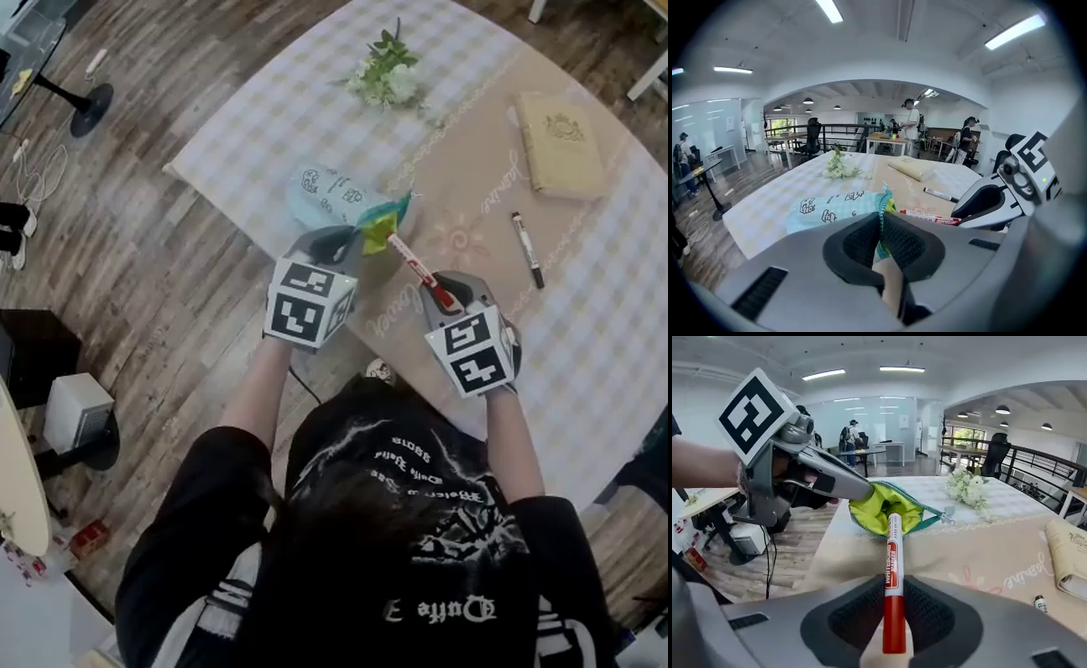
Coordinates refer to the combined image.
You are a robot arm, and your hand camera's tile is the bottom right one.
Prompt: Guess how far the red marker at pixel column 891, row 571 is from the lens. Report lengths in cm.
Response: 11.1 cm.

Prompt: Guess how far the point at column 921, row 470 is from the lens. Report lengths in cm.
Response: 396.4 cm.

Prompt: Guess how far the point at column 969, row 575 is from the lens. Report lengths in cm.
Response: 17.5 cm.

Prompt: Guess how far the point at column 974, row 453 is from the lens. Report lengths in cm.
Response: 226.7 cm.

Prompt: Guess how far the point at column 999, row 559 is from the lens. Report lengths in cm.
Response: 18.9 cm.

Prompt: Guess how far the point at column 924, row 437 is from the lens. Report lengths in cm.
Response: 491.2 cm.

